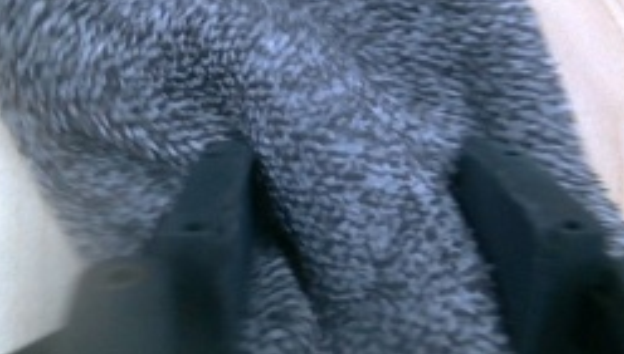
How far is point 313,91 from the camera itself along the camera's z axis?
9.7 centimetres

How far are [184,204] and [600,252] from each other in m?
0.055

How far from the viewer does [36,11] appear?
0.097m

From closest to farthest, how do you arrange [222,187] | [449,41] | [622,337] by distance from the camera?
1. [622,337]
2. [222,187]
3. [449,41]

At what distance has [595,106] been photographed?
12.9 cm

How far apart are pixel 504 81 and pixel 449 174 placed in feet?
0.069

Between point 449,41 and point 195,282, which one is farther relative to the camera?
point 449,41

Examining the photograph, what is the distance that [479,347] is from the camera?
7.7 cm

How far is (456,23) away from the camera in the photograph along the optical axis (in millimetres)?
102

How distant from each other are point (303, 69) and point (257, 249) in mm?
34

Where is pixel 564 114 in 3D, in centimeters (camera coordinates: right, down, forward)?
(4.5, -1.1, 9.6)

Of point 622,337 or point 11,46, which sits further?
point 11,46

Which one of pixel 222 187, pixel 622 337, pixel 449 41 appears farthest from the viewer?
pixel 449 41

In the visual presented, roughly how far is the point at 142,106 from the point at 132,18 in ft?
0.053

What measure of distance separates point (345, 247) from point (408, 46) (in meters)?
0.041

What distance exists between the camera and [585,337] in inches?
2.82

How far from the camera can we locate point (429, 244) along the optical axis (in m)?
0.086

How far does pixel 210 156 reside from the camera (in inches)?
3.64

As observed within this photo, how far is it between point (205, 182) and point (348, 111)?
1.15 inches

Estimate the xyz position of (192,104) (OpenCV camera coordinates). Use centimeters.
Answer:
(-2.2, -1.3, 9.8)

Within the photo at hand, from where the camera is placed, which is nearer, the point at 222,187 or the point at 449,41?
the point at 222,187

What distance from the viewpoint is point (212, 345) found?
2.68 inches

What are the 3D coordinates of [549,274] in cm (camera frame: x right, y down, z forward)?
(3.0, 1.2, 7.0)
